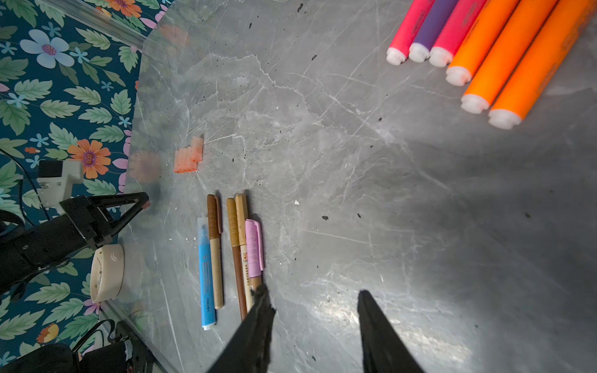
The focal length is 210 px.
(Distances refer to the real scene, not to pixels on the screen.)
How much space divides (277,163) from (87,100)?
2.320 feet

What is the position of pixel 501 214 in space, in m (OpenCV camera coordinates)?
(0.117, 0.015, 0.118)

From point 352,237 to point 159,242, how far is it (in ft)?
1.348

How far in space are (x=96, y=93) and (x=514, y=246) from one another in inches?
35.81

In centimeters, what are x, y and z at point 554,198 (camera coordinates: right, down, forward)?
(13.4, 0.6, 10.5)

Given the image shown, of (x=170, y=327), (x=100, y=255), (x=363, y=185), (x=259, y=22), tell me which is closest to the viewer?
(x=363, y=185)

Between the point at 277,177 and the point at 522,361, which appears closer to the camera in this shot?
the point at 522,361

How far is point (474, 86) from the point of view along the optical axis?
0.121 m

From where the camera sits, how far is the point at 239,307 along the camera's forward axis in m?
0.257

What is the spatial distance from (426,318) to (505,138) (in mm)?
115

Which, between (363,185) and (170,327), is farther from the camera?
(170,327)

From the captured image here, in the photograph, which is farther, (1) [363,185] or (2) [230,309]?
(2) [230,309]

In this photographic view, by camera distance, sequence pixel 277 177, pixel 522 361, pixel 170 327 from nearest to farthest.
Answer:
pixel 522 361 → pixel 277 177 → pixel 170 327

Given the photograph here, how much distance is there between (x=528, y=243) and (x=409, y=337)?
0.089 m

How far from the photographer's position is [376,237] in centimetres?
16.3

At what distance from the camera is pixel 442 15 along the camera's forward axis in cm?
13.4

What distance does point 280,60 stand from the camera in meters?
0.257

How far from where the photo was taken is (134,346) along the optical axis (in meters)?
0.415

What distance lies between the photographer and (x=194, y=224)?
34.9 centimetres

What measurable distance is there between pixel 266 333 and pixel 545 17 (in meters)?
0.206

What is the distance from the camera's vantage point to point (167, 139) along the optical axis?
1.518 ft

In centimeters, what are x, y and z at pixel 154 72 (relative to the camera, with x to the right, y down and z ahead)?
(-38.9, -28.8, 58.7)

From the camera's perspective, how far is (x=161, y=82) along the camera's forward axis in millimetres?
534
